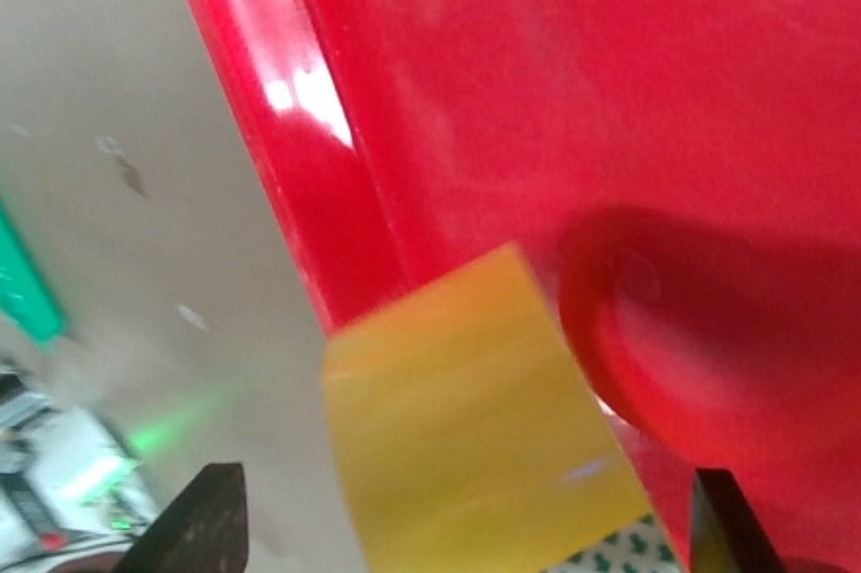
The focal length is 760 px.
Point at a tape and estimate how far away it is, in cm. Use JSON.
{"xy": [466, 480], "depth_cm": 15.4}
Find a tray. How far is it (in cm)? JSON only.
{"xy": [777, 32], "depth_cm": 14.6}
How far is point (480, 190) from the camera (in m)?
0.233
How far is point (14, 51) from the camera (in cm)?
50.9
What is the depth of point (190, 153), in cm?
38.2
